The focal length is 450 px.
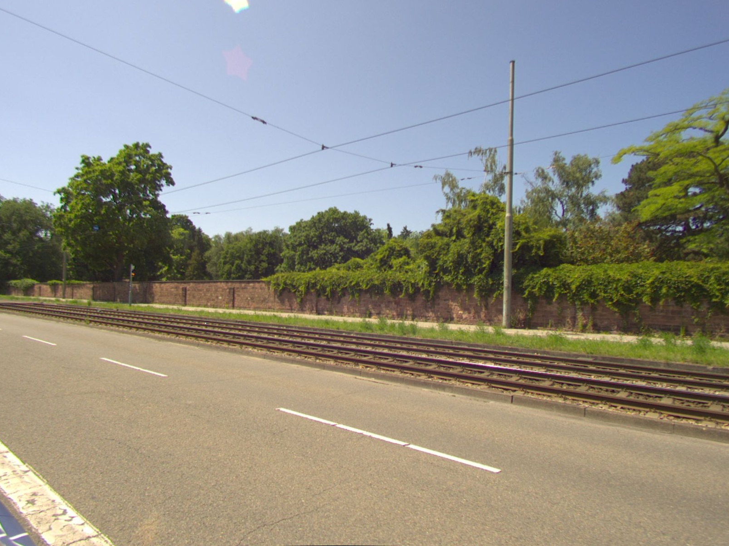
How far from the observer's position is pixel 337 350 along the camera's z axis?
48.5 feet

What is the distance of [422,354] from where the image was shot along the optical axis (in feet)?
42.2

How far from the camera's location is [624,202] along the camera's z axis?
158 feet

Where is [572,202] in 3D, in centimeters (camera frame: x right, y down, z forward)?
(1798, -593, 4038)

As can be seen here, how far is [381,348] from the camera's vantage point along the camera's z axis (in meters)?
15.7

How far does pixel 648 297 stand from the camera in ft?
56.9

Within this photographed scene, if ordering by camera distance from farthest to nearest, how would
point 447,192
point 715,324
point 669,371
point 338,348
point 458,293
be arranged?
1. point 447,192
2. point 458,293
3. point 715,324
4. point 338,348
5. point 669,371

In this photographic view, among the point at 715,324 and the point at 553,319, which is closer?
the point at 715,324

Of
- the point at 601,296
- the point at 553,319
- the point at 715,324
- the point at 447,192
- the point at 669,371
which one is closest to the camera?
the point at 669,371

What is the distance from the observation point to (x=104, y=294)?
4833 centimetres

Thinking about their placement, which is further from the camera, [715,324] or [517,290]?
[517,290]

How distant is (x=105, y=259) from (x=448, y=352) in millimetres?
42324

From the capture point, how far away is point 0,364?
899 cm

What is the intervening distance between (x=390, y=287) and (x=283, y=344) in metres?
9.19

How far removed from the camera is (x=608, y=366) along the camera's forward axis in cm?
1206

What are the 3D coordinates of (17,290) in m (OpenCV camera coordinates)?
(-54.57, 2.71, 68.85)

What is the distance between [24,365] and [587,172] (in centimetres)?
3966

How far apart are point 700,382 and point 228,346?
12857mm

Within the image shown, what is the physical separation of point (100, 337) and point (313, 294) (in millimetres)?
13237

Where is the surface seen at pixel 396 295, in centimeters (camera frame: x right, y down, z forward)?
(164, 116, 2400)

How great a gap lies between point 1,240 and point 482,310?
3495 inches

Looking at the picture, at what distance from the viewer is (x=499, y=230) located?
20952 mm

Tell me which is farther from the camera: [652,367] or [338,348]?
[338,348]
